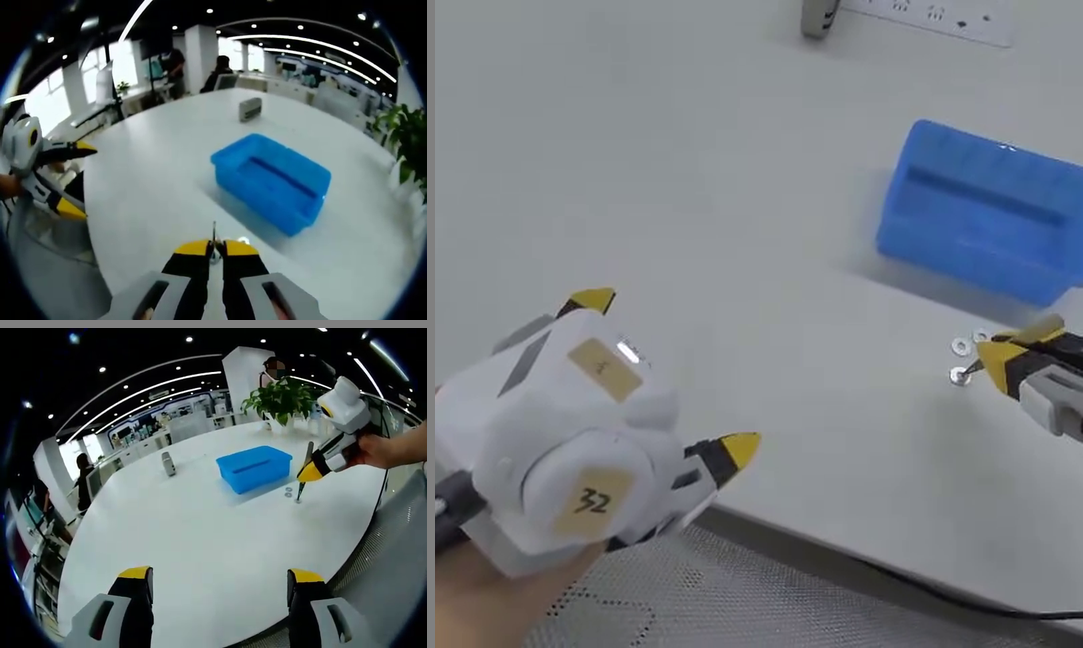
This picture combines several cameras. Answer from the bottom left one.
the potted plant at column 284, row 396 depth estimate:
46.8 cm
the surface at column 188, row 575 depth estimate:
18.7 cm
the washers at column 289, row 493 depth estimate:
28.1 cm
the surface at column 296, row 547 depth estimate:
18.3 cm
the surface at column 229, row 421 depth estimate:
360.1 cm
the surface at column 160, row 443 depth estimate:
243.5 cm
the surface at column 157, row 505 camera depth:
35.7 cm
